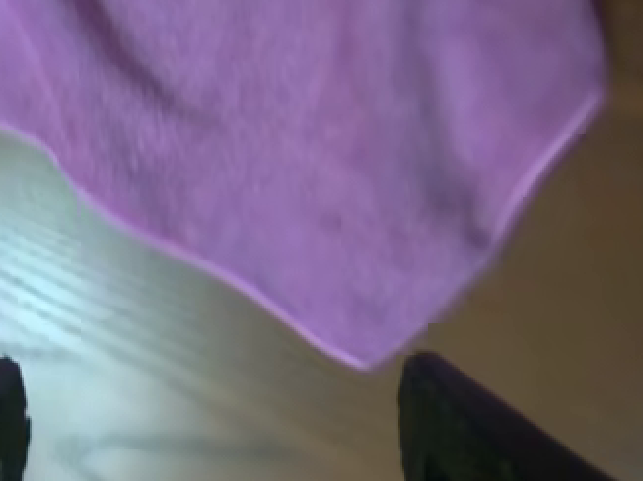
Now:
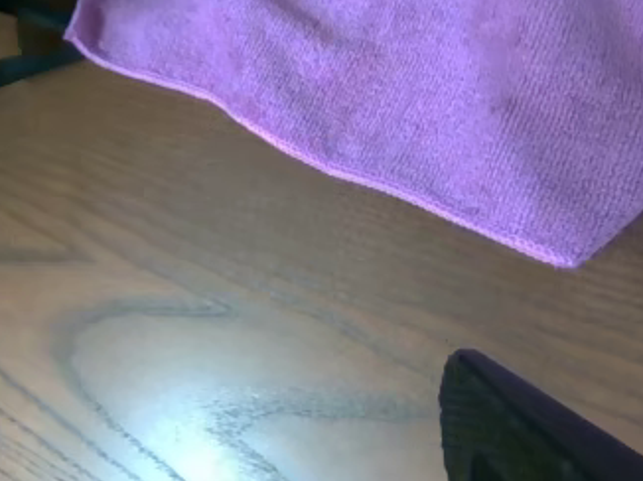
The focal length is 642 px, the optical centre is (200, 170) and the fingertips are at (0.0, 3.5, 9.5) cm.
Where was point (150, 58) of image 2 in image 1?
out of view
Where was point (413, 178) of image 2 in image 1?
[245, 269]
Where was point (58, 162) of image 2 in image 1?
out of view
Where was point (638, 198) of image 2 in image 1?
[425, 320]
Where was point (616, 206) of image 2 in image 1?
[410, 326]
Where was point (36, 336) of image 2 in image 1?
out of view
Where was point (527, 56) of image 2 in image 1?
[361, 178]
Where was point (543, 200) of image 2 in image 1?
[355, 313]
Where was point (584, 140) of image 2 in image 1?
[397, 266]
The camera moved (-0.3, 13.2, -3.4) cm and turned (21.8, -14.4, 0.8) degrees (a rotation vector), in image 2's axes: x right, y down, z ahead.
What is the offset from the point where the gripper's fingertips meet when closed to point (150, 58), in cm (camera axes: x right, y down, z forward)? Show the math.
Same point in image 1: out of view, so can't triangulate
Depth by eye ≈ 32.2 cm
Right of the camera = (x - centre x) · depth / focal length = (150 - 200) · 32.2 / 642 = -2.5 cm
Down from the camera = (y - centre y) · depth / focal length = (58 - 170) · 32.2 / 642 = -5.6 cm
Offset = (right, down, depth) - fingertips = (-2.5, -5.6, 32.2) - (0.0, 3.5, 9.5) = (-2.5, -9.1, 22.7) cm
Between the fingers? no
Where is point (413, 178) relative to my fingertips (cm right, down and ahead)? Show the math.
Same point in image 1: (245, 269)
Lens distortion: small
With the camera's turn undone = (245, 269) rotated by (-21.8, 14.4, -0.8) degrees = (440, 563)
Disparity in y = 563 - 178 = 385 px
Pixels from centre = 563 - 170 = 393 px
Depth = (focal length · move down - pixels from centre · move ahead) / disparity = (642 · 13.2 - 393 · (-3.4)) / 385 = (8474.4 - (-1336.2)) / 385 = 9810.6 / 385 = 25.5 cm
Right of the camera = (x - centre x) · depth / focal length = (413 - 200) · 25.5 / 642 = 8.5 cm
Down from the camera = (y - centre y) · depth / focal length = (178 - 170) · 25.5 / 642 = 0.3 cm
Offset = (right, down, depth) - fingertips = (8.5, 0.3, 25.5) - (0.0, 3.5, 9.5) = (8.5, -3.2, 16.0) cm
Between the fingers? no
